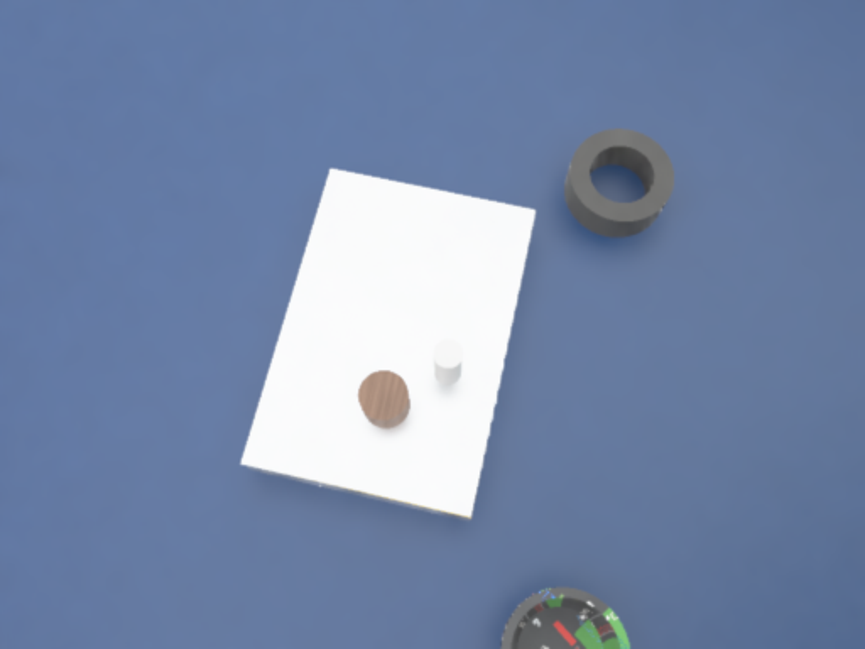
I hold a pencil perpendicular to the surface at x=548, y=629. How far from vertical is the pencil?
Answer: Around 0 deg
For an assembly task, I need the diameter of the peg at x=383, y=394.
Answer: Around 2 centimeters
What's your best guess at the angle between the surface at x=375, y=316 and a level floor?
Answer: Around 0 deg
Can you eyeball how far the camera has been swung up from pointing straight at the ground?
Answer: Around 18 deg
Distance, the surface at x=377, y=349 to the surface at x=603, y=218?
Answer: Around 13 centimeters
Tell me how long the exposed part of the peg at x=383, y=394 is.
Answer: Around 2 centimeters
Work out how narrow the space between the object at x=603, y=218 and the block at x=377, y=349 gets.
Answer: Around 2 centimeters
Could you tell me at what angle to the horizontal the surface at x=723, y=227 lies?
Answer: Around 0 deg
